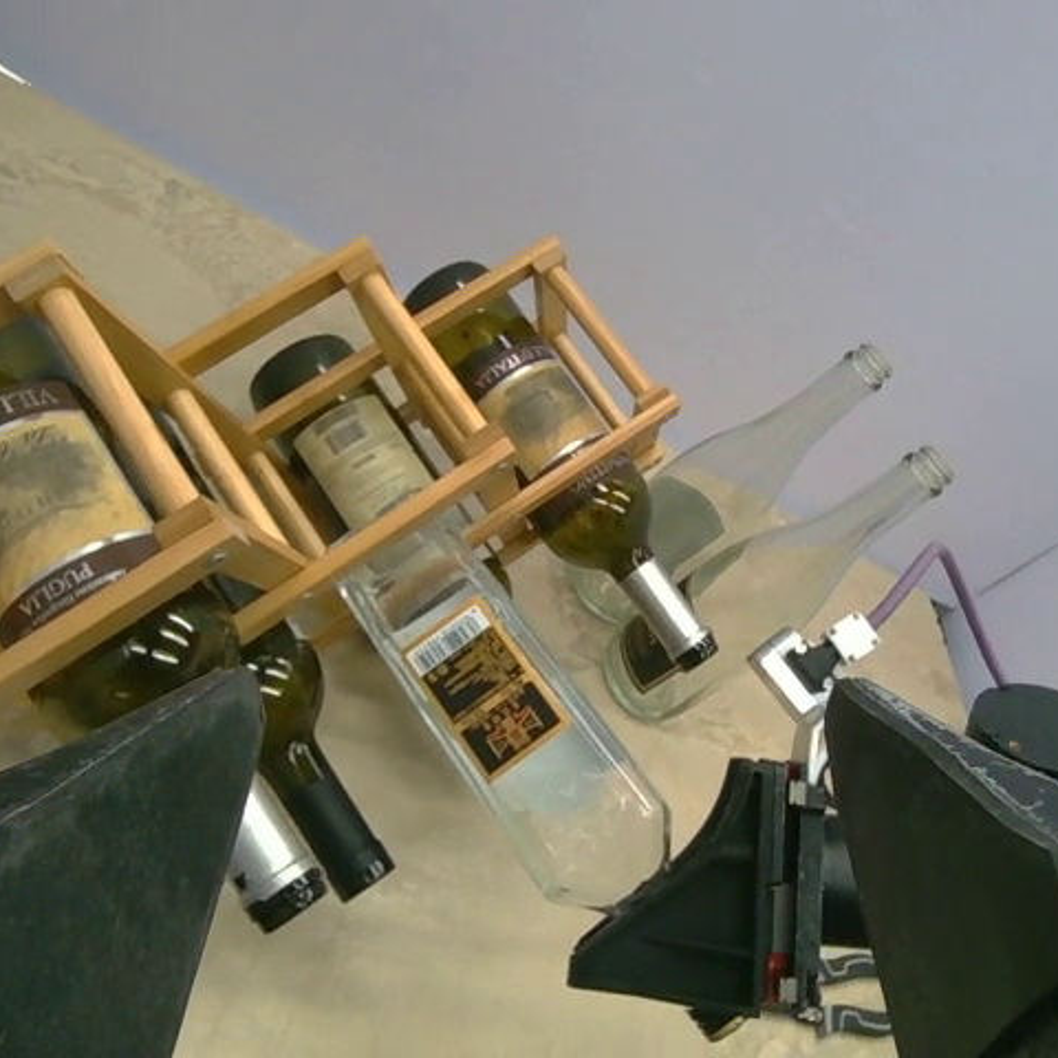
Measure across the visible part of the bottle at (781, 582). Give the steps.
Actual span ≈ 7.0 cm
Edge pixels: (748, 540), (811, 619)
Apparent span = √((811 − 748)² + (619 − 540)²) = 101 px
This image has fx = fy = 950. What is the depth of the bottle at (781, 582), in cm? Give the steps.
Depth = focal length × actual span ÷ apparent span = 950 × 7.0 ÷ 101 = 65.8 cm
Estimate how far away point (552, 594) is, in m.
0.767
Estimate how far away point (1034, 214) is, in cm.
83.8
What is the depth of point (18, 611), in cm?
33.3
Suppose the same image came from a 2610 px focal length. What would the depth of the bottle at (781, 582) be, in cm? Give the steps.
Depth = focal length × actual span ÷ apparent span = 2610 × 7.0 ÷ 101 = 180.9 cm
